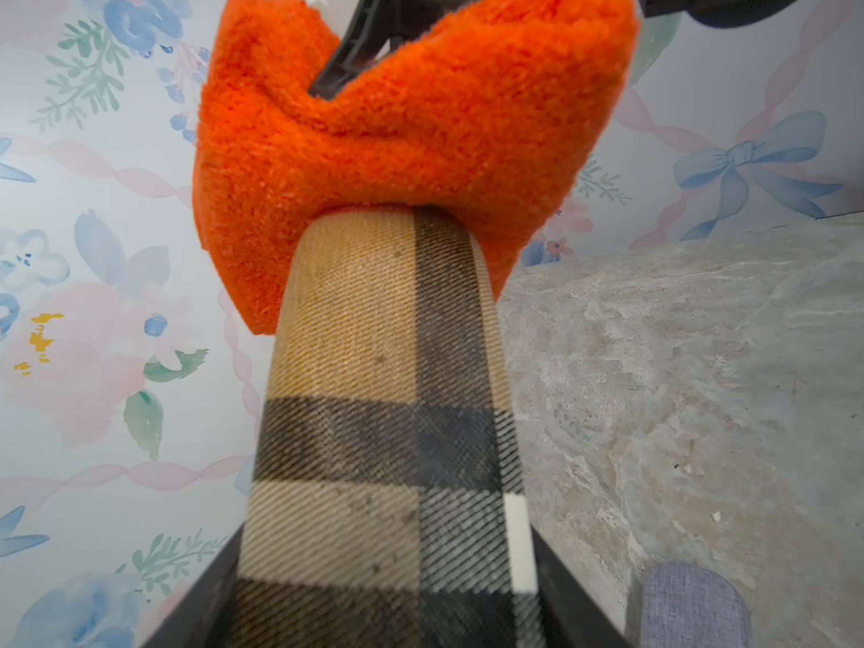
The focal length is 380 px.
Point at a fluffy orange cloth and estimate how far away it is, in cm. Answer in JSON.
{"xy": [468, 125], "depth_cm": 8.9}
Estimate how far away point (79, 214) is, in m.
0.482
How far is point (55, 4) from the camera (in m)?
0.486
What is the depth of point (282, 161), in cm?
10.6
